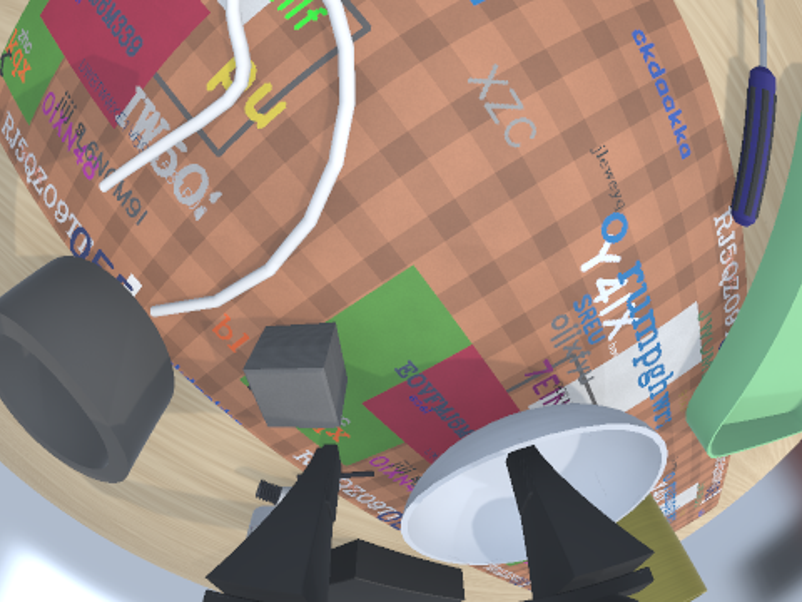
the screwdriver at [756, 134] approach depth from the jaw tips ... 1.2 centimeters
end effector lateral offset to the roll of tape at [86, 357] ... 11.8 centimeters to the left
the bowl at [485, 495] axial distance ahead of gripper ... 2.3 centimeters
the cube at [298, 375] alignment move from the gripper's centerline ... 4.1 centimeters to the left / 4.0 centimeters up
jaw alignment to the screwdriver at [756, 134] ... 12.4 centimeters to the right / 12.8 centimeters up
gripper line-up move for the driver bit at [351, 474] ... 3.4 centimeters to the left / 5.0 centimeters down
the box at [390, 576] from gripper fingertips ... 16.3 centimeters
